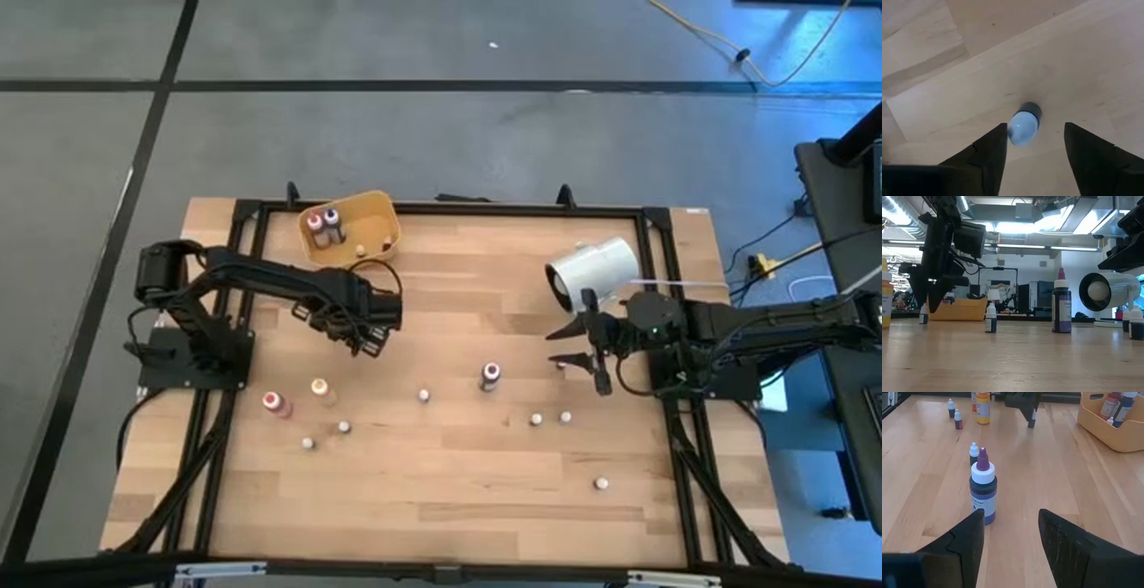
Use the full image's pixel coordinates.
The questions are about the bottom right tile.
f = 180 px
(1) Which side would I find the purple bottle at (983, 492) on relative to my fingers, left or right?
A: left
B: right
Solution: A
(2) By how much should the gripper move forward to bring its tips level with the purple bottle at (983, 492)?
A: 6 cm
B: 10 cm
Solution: B
